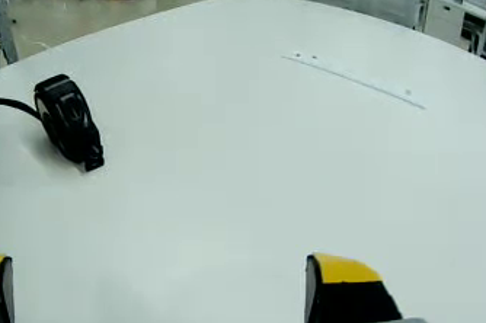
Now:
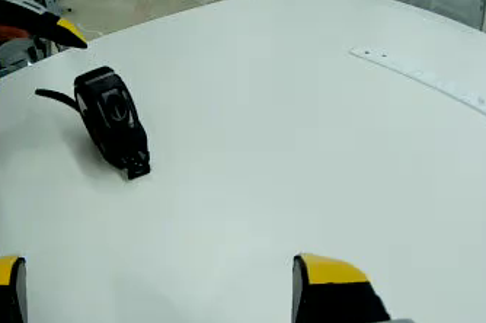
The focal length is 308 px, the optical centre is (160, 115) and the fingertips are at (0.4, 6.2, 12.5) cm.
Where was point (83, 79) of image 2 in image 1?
[43, 85]
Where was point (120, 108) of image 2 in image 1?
[76, 109]
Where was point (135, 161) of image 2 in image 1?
[91, 156]
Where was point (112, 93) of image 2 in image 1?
[69, 97]
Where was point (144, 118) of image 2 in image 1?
[96, 119]
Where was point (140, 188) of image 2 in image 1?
[97, 184]
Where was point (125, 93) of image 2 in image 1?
[80, 96]
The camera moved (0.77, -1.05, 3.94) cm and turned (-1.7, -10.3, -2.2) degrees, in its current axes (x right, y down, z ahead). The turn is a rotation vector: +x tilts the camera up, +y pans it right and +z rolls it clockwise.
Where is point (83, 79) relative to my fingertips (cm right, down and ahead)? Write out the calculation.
In image 1: (43, 85)
Lens distortion: too large to triangulate
Estimated depth: about 29.7 cm
Right of the camera: about -7.6 cm
Down from the camera: about -3.6 cm
From the fingertips = (right, down, depth) - fingertips = (-7.6, -3.6, 29.7) - (0.4, 6.2, 12.5) = (-8.0, -9.8, 17.2) cm
If I closed now, would that point be between the fingertips? no
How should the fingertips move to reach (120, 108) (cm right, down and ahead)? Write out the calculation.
In image 1: (76, 109)
Lens distortion: too large to triangulate
Estimated depth: about 28.8 cm
Right of the camera = (x - centre x) * depth / focal length = (120 - 160) * 28.8 / 308 = -3.7 cm
Down from the camera = (y - centre y) * depth / focal length = (108 - 115) * 28.8 / 308 = -0.7 cm
From the fingertips = (right, down, depth) - fingertips = (-3.7, -0.7, 28.8) - (0.4, 6.2, 12.5) = (-4.1, -6.9, 16.3) cm
If I closed now, would that point be between the fingertips? no
